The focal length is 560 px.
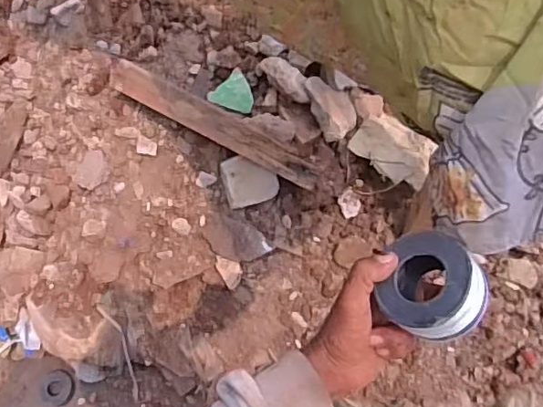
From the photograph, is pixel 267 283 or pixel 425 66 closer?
pixel 425 66

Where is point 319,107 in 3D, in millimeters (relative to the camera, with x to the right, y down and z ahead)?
(102, -210, 1236)

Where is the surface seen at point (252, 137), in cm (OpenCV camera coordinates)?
(-4.4, -14.1, 119.6)

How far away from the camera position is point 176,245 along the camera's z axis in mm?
1292

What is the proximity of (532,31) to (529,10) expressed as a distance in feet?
0.05

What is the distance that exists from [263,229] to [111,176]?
0.37 meters

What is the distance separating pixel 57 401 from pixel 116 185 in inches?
25.13

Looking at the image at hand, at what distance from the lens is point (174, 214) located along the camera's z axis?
4.236 ft

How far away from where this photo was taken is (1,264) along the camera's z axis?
4.607 feet

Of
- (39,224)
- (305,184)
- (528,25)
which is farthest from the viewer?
(39,224)

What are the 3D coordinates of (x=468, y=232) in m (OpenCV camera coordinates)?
(0.159, 0.023, 0.472)

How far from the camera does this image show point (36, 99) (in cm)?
135.9

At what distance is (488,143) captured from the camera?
42.5 cm

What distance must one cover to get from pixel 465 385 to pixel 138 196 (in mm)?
921

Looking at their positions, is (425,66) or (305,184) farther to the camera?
(305,184)

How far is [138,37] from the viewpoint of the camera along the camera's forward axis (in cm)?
128.8

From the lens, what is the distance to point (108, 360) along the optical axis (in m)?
1.41

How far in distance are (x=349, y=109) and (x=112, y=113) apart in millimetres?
542

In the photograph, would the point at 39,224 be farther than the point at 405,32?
Yes

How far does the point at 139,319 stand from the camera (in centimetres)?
141.1

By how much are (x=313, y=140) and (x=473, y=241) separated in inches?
32.58

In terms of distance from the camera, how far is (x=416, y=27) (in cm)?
42.2

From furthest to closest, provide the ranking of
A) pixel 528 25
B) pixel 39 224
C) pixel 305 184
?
pixel 39 224 > pixel 305 184 > pixel 528 25
